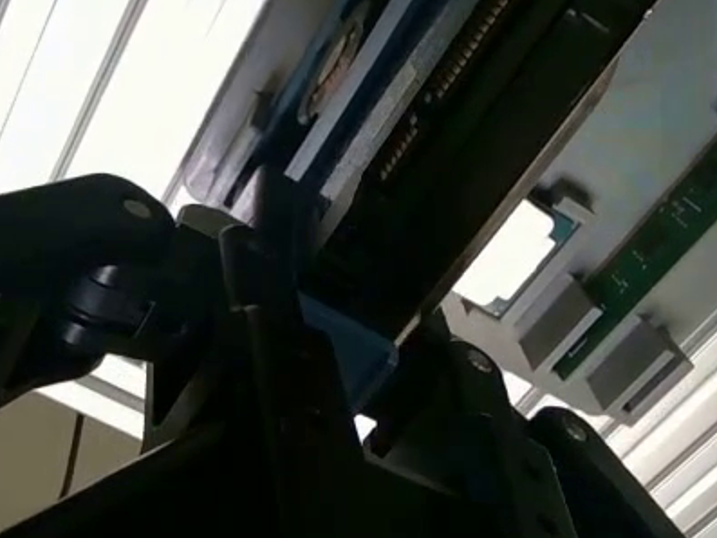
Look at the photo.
- Depth reading at the surface at (260,215)?
- 0.140 metres
- What depth would a depth sensor at the camera report for the surface at (282,528)?
- 0.065 metres
- Compute the depth of the surface at (634,374) in camera coordinates.
- 0.283 metres
- Need depth of the surface at (190,69) from the camera.
- 0.243 metres
- Find the distance between the surface at (190,69) and the surface at (645,194).
- 0.168 metres
- How much is the distance from the surface at (228,62) to the surface at (260,215)?
- 0.122 metres
